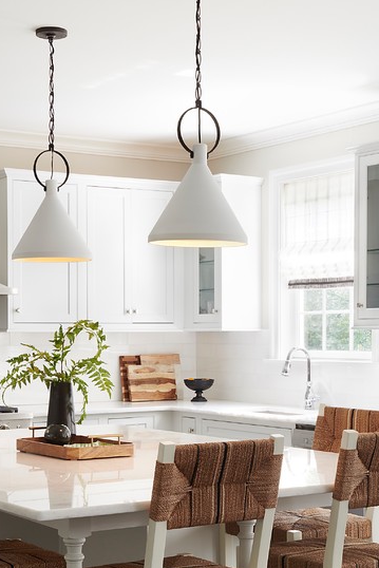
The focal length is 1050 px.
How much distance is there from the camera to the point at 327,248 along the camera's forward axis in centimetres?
663

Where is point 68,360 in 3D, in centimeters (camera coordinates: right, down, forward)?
(-80, 51, 692)

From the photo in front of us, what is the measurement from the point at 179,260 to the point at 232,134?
3.04ft

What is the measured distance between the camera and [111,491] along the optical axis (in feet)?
10.1

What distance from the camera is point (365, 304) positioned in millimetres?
5801

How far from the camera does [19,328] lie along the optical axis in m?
6.59

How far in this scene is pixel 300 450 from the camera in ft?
13.8

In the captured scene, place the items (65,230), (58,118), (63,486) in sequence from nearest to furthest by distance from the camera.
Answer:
(63,486), (65,230), (58,118)

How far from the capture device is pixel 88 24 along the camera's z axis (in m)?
4.60

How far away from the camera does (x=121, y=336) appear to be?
7384 millimetres

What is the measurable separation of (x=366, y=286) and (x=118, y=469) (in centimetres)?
262

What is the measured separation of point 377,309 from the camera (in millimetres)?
5716

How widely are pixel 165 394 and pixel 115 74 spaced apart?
107 inches

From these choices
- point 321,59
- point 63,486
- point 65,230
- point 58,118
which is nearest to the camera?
point 63,486

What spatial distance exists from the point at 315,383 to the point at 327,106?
5.56ft

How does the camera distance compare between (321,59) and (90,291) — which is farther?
(90,291)

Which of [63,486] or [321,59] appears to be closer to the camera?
[63,486]

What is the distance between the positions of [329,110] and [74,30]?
7.08 ft

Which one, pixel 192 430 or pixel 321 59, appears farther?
pixel 192 430

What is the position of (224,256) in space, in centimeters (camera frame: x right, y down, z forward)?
(23, -18, 696)

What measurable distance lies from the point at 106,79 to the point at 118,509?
126 inches

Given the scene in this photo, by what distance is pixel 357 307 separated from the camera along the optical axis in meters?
5.85

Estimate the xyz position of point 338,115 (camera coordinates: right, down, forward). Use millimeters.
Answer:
(885, -1000, 6412)
